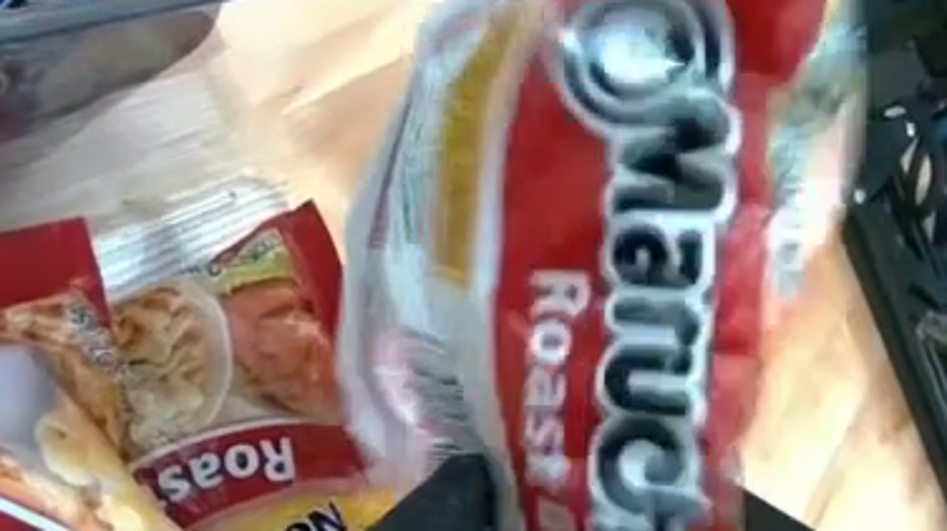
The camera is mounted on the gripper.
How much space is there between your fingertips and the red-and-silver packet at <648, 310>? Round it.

5 cm.

